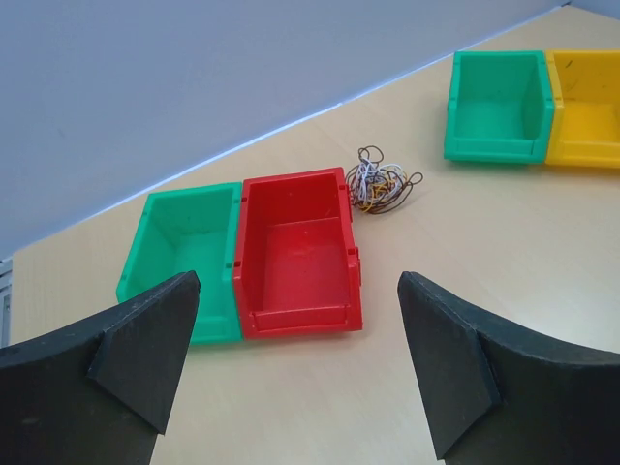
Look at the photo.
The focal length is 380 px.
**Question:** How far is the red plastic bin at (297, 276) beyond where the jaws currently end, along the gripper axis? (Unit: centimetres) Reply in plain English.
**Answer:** Ignoring sideways offset, the red plastic bin at (297, 276) is ahead of the fingertips along the approach axis by 16.4cm.

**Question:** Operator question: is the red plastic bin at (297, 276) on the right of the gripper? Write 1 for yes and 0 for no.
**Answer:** 0

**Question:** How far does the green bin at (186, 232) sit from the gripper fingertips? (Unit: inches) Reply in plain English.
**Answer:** The straight-line distance between the gripper tips and the green bin at (186, 232) is 15.3in.

